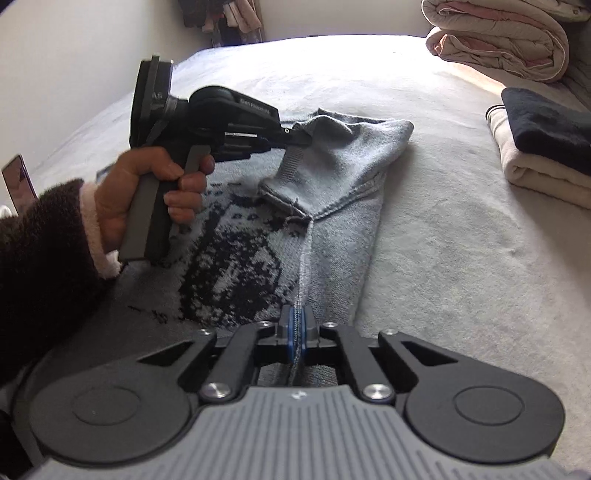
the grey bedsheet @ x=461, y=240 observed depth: 0.193 metres
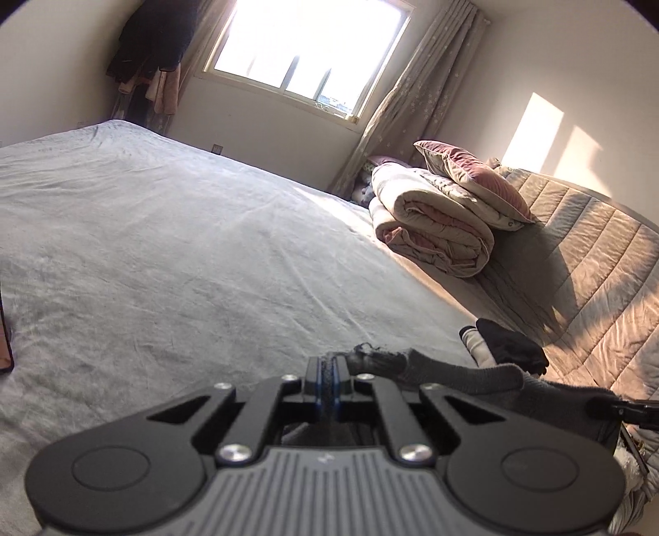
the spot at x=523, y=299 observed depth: 1.023 metres
